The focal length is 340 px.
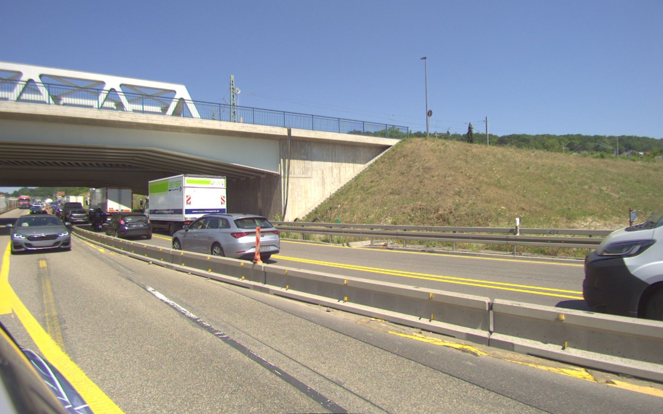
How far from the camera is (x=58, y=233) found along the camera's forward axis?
14230mm

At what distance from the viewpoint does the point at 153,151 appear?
2416 cm

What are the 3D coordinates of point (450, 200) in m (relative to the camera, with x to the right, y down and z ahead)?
(7.26, -0.28, 20.20)

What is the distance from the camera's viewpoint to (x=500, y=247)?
13.5 metres

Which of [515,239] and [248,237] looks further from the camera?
[515,239]

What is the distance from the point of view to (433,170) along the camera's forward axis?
2391cm

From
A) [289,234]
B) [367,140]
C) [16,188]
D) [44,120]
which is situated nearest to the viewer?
[289,234]

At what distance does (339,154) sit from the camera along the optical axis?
1192 inches

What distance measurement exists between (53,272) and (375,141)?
2583cm

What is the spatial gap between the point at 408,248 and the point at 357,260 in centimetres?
374

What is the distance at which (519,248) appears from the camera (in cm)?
1315

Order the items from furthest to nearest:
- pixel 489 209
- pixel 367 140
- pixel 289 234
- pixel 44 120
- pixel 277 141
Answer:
1. pixel 367 140
2. pixel 277 141
3. pixel 44 120
4. pixel 489 209
5. pixel 289 234

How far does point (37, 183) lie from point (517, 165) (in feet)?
193

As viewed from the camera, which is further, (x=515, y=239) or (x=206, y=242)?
(x=515, y=239)

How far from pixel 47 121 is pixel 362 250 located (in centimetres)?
2094

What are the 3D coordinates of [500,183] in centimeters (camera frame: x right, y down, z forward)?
(1185, -148, 2338)

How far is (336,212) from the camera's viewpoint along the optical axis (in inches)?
972

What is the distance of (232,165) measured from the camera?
26.4m

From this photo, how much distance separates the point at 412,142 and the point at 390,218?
475 inches

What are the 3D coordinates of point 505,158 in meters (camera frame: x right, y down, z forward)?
(16.51, -4.22, 31.83)

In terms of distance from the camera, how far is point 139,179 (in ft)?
167

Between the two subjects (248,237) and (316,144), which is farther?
(316,144)

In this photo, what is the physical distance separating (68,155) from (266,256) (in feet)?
80.2
